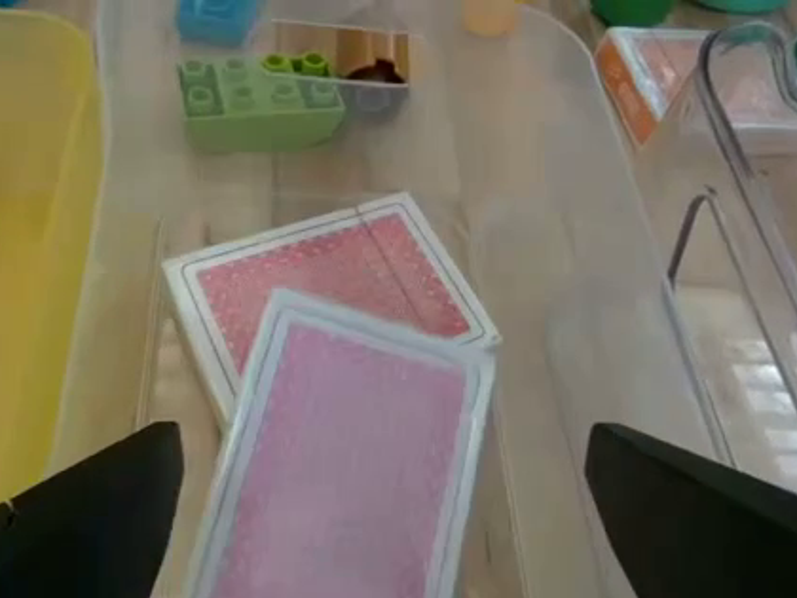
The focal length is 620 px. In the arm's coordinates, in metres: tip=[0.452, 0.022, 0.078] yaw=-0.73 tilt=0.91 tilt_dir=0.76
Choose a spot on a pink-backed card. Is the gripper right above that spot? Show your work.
Pink-backed card: pixel (325, 557)
Spot straight below the gripper: (357, 532)
Gap right in the image: about -0.008 m
Gap up in the image: about -0.006 m
Image right, in the arm's axes = (cos(yaw), sin(yaw)) = (cos(-0.73), sin(-0.73)) = (0.745, -0.667)
Image up, in the arm's axes = (-sin(yaw), cos(yaw)) = (0.667, 0.745)
Move = gap right * image right + gap up * image up = -0.008 * (0.745, -0.667) + (-0.006) * (0.667, 0.745) = (-0.010, 0.001) m
New position = tip + move = (0.452, 0.022) + (-0.010, 0.001) = (0.442, 0.023) m
Length of the move = sqrt((-0.010)^2 + 0.001^2) = 0.010 m
Lined up (within 0.02 m)? 0.010 < 0.02, so yes
